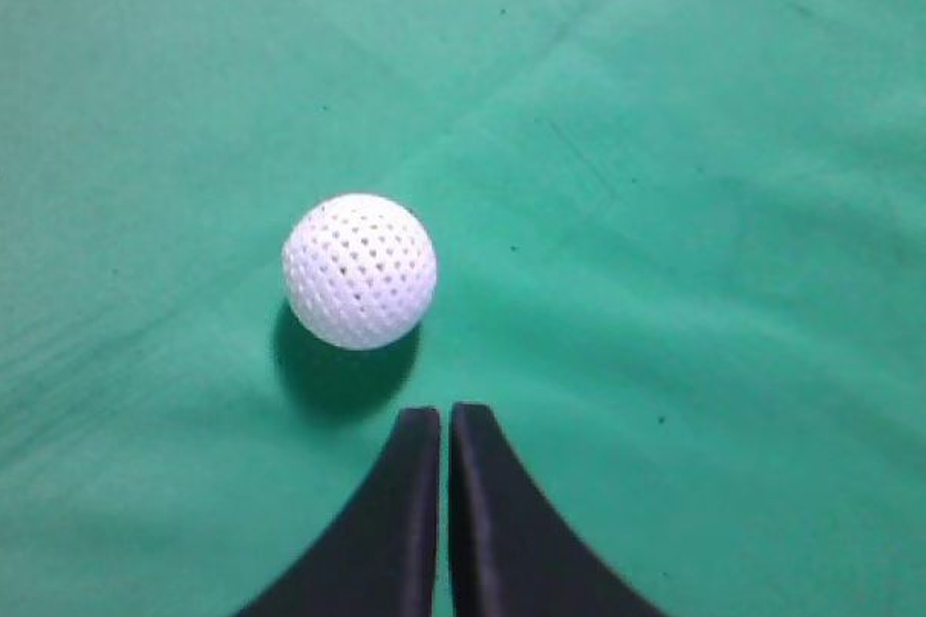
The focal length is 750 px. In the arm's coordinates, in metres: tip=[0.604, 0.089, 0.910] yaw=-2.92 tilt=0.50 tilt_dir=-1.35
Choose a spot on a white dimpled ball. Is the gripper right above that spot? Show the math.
White dimpled ball: pixel (360, 259)
Spot straight below the gripper: (445, 420)
Gap right in the picture ~ -0.020 m
Gap up in the picture ~ 0.039 m
Picture right, in the arm's axes = (cos(yaw), sin(yaw)) = (cos(-2.92), sin(-2.92)) = (-0.976, -0.220)
Picture up, in the arm's axes = (-sin(yaw), cos(yaw)) = (0.220, -0.976)
Move = gap right * picture right + gap up * picture up = -0.020 * (-0.976, -0.220) + 0.039 * (0.220, -0.976) = (0.028, -0.034) m
New position = tip + move = (0.604, 0.089) + (0.028, -0.034) = (0.632, 0.055) m
Length of the move = sqrt(0.028**2 + (-0.034)**2) = 0.044 m
Lined up (within 0.02 m)? 0.044 >= 0.02, so no
